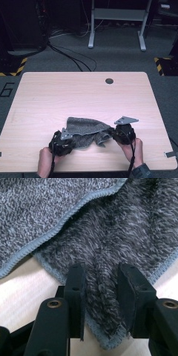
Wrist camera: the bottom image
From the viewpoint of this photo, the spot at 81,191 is 11.1 centimetres away.
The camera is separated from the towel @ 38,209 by 10.7 centimetres.
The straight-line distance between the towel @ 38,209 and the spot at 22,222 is 1.3 centimetres.
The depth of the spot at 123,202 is 11.5 centimetres.
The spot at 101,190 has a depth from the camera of 10.5 centimetres.
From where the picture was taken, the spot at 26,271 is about 10.5 centimetres away.
